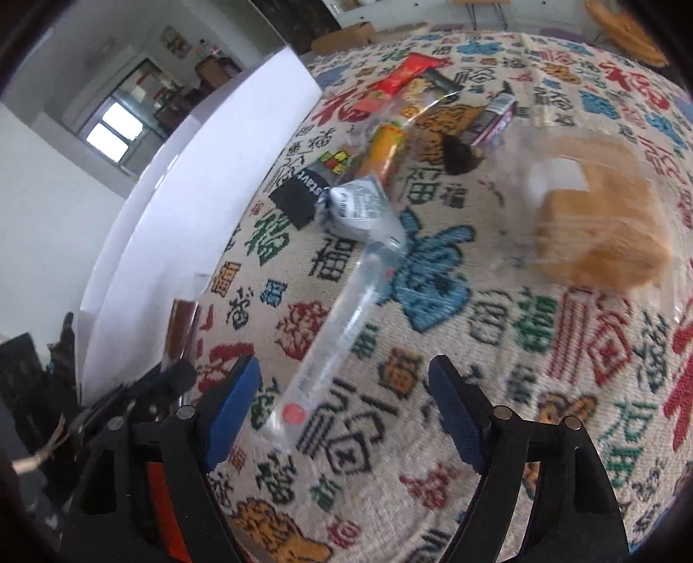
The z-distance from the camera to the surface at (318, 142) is 0.263 m.
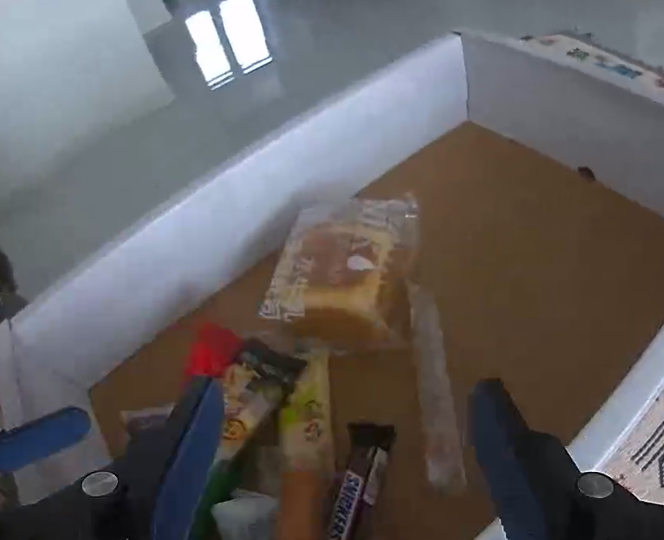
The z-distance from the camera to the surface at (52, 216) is 1.673 m.
